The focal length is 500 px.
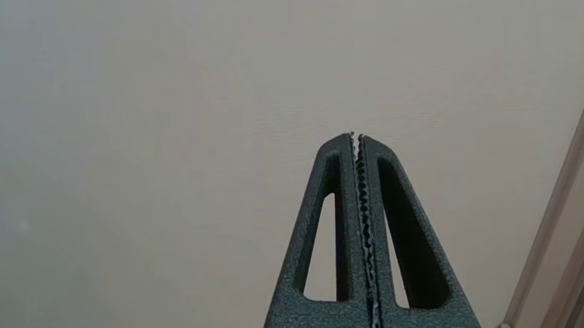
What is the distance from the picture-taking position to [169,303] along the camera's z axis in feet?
2.084

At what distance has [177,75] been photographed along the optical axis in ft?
1.647

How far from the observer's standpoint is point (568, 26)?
44.5 cm

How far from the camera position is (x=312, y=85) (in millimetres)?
495

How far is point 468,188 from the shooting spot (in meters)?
0.528

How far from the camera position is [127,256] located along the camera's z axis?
60.8cm

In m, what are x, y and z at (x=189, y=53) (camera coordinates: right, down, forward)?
(-0.099, -0.108, 0.491)

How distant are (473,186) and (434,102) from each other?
10.6 cm

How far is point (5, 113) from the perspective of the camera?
0.536 m

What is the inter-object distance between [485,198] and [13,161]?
1.710 ft

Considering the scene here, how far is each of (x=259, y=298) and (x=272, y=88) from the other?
0.273 metres

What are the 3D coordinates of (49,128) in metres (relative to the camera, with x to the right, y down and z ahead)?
(-0.259, -0.038, 0.541)

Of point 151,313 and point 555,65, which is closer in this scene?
point 555,65

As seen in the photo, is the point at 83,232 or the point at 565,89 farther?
the point at 83,232

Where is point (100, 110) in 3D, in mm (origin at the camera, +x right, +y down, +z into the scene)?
(-200, -55, 527)

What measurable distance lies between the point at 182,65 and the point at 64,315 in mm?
389

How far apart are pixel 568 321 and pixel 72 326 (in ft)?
2.050

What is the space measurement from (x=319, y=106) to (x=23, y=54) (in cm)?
30.0

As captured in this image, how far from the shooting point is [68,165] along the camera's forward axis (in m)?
0.559

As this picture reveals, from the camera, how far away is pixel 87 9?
0.481 m

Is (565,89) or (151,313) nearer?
(565,89)
